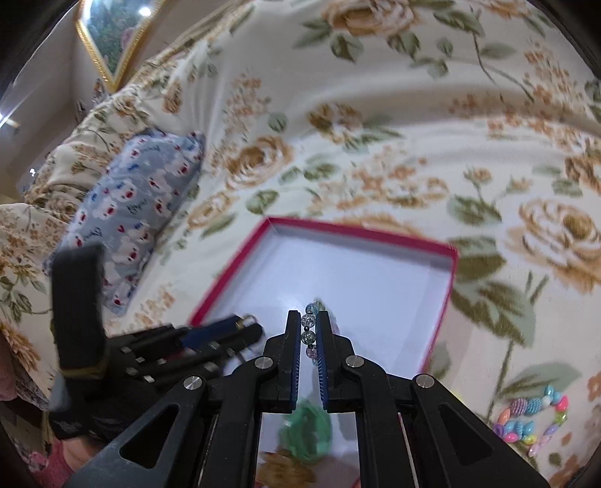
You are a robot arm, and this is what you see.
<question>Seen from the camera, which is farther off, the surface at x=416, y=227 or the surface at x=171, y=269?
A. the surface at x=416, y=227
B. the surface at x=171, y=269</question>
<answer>B</answer>
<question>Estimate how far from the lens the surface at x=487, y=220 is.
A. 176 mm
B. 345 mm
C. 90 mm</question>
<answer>A</answer>
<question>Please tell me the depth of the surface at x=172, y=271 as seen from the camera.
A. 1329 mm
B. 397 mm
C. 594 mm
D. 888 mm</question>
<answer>B</answer>
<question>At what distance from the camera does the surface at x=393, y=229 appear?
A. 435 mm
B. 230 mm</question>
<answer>B</answer>
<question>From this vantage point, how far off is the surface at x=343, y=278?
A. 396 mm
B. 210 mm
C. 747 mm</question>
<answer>B</answer>
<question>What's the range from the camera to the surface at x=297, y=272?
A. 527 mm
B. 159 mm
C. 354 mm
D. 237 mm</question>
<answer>D</answer>
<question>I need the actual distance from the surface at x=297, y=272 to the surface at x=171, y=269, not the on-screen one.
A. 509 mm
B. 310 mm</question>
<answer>B</answer>
